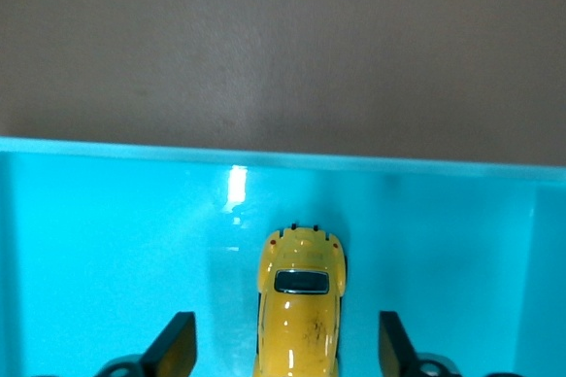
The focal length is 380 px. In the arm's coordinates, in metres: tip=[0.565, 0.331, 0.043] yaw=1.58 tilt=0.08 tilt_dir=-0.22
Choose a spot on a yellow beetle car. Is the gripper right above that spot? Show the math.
Yellow beetle car: pixel (299, 328)
Spot straight below the gripper: (287, 324)
Error right in the image ≈ 0.005 m
Error up in the image ≈ 0.000 m
Image right, in the arm's axes = (cos(yaw), sin(yaw)) = (cos(1.58), sin(1.58)) = (-0.009, 1.000)
Image up, in the arm's axes = (-sin(yaw), cos(yaw)) = (-1.000, -0.009)
Move = error right × image right + error up × image up = 0.005 × (-0.009, 1.000) + 0.000 × (-1.000, -0.009) = (0.000, 0.005) m
New position = tip + move = (0.565, 0.331) + (0.000, 0.005) = (0.565, 0.336) m
Length of the move = √(0.000² + 0.005²) = 0.005 m
Lined up (within 0.02 m)? 0.005 < 0.02, so yes
